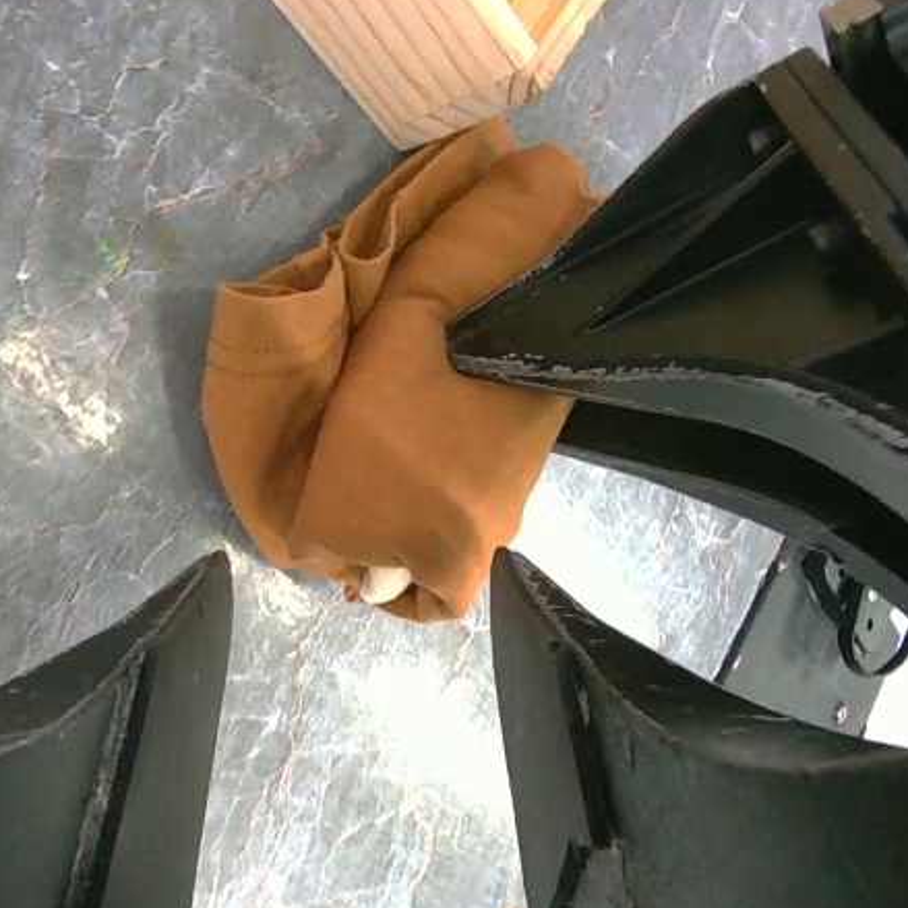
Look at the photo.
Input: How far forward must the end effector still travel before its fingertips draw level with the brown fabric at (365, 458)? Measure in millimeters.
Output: 26 mm
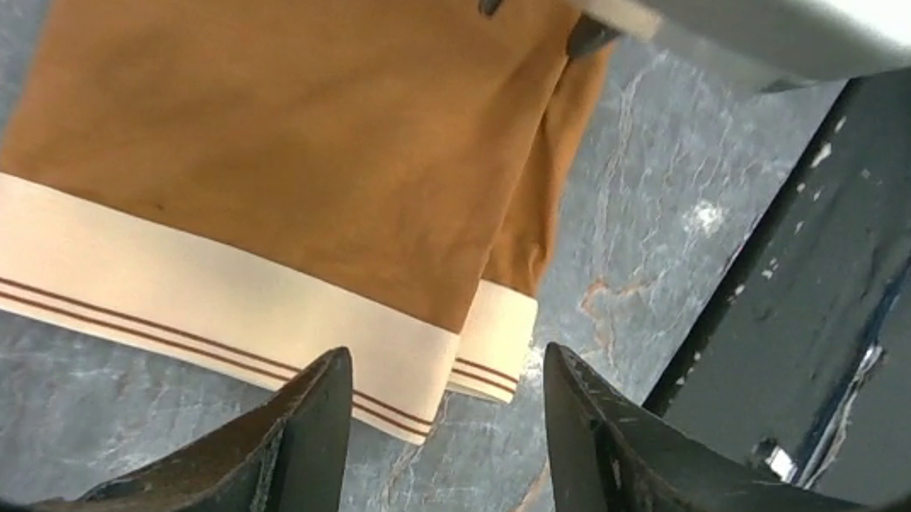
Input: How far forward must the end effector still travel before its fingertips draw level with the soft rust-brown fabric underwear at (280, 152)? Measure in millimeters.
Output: 82 mm
